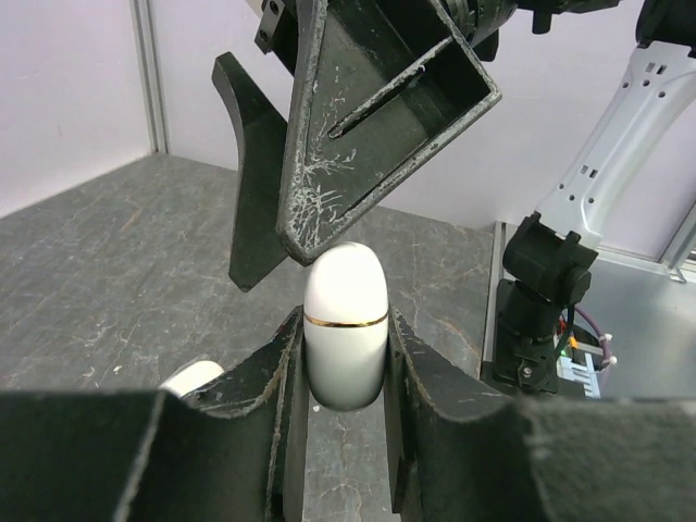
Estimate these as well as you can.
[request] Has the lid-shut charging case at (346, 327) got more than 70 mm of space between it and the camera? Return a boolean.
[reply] True
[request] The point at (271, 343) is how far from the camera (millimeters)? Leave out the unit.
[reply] 110
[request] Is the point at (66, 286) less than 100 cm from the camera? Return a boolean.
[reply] True
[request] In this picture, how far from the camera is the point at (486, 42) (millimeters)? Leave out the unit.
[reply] 236
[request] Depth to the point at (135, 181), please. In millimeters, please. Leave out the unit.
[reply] 769
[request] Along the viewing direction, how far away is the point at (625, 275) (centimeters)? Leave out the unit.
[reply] 68.7
